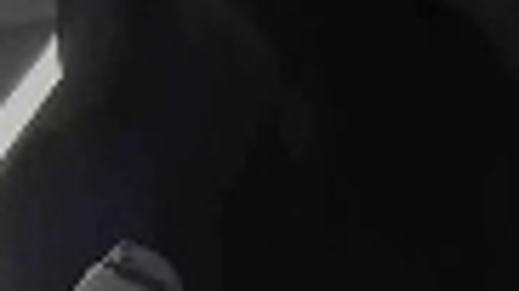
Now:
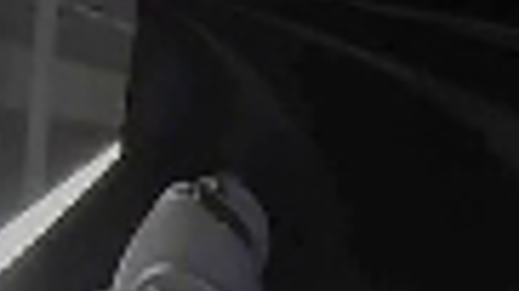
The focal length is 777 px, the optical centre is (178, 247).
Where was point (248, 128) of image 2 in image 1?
[190, 27]
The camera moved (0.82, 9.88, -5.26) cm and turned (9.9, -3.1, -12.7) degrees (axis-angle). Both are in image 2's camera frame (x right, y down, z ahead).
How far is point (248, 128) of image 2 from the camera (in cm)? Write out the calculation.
In image 1: (190, 27)
Lens distortion: too large to triangulate
Estimated depth: about 123.4 cm
